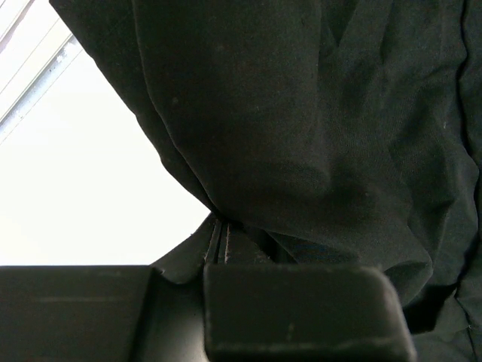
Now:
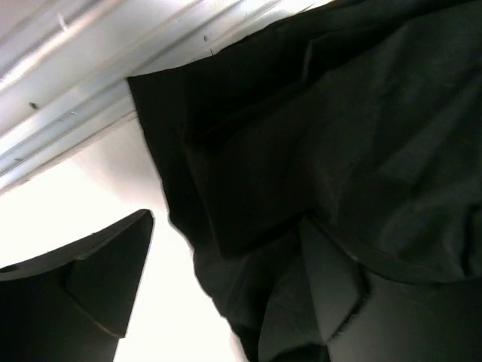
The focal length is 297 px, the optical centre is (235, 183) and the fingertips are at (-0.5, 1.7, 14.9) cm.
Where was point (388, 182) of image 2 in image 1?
[355, 57]
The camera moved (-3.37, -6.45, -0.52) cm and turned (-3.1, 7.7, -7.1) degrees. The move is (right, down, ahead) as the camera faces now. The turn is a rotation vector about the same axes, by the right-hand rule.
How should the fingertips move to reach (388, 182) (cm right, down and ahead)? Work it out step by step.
Same point in image 1: (355, 57)
Lens distortion: small
Corrected for the turn = (355, 57) rotated by (3.1, -7.7, 7.1) degrees = (328, 57)
Shift in y = 57 - 182 = -125 px
Pixels from centre = 57 - 183 = -126 px
Depth = (focal length * move down - pixels from centre * move ahead) / shift = (297 * (-6.45) - (-126) * (-0.52)) / (-125) = (-1915.65 - 65.52) / (-125) = -1981.17 / (-125) = 15.8 cm
Right of the camera = (x - centre x) * depth / focal length = (388 - 235) * 15.8 / 297 = 8.1 cm
Down from the camera = (y - centre y) * depth / focal length = (182 - 183) * 15.8 / 297 = -0.1 cm
Offset = (right, down, depth) - fingertips = (8.1, -0.1, 15.8) - (-0.5, 1.7, 14.9) = (8.6, -1.8, 0.9) cm
Would the fingertips close on that exact spot? no
